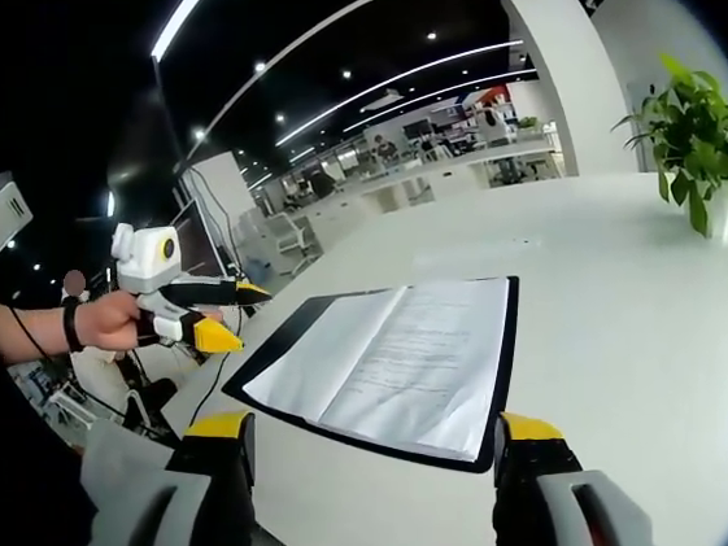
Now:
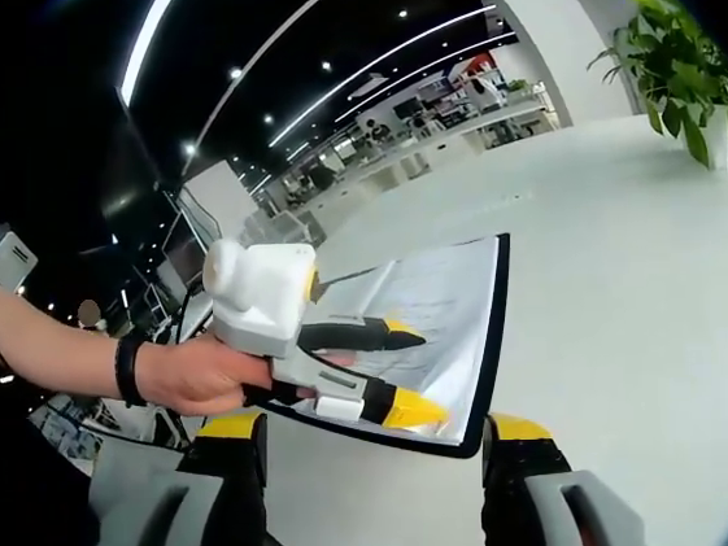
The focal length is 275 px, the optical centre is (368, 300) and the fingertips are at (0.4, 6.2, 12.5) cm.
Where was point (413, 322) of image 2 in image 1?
[428, 347]
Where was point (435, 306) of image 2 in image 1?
[449, 336]
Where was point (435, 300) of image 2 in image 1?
[449, 330]
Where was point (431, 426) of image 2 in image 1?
[446, 443]
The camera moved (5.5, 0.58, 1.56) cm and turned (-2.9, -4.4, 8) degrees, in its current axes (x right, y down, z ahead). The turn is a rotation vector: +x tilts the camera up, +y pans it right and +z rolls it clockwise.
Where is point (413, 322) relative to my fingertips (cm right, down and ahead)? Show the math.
In image 1: (428, 347)
Lens distortion: small
Corrected for the turn = (428, 347) rotated by (2.9, 4.4, -8) degrees = (455, 323)
Parallax in x = 455 − 413 = 42 px
Pixels from centre = 455 − 368 = 87 px
Depth = (focal length × move right − pixels from centre × move ahead) ÷ parallax = (275 × 5.5 − 87 × 1.56) ÷ 42 = (1512.5 − 135.72) ÷ 42 = 1376.78 ÷ 42 = 32.8 cm
Right of the camera = (x − centre x) × depth ÷ focal length = (413 − 368) × 32.8 ÷ 275 = 5.4 cm
Down from the camera = (y − centre y) × depth ÷ focal length = (322 − 300) × 32.8 ÷ 275 = 2.6 cm
Offset = (right, down, depth) − fingertips = (5.4, 2.6, 32.8) − (0.4, 6.2, 12.5) = (5.0, -3.6, 20.3) cm
Between the fingers? no
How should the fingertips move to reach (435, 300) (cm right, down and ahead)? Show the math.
In image 1: (449, 330)
Lens distortion: small
Corrected for the turn = (449, 330) rotated by (2.9, 4.4, -8) degrees = (475, 303)
Parallax in x = 475 − 435 = 40 px
Pixels from centre = 475 − 368 = 107 px
Depth = (focal length × move right − pixels from centre × move ahead) ÷ parallax = (275 × 5.5 − 107 × 1.56) ÷ 40 = (1512.5 − 166.92) ÷ 40 = 1345.58 ÷ 40 = 33.6 cm
Right of the camera = (x − centre x) × depth ÷ focal length = (435 − 368) × 33.6 ÷ 275 = 8.2 cm
Down from the camera = (y − centre y) × depth ÷ focal length = (300 − 300) × 33.6 ÷ 275 = 0.0 cm
Offset = (right, down, depth) − fingertips = (8.2, 0.0, 33.6) − (0.4, 6.2, 12.5) = (7.8, -6.2, 21.1) cm
Between the fingers? no
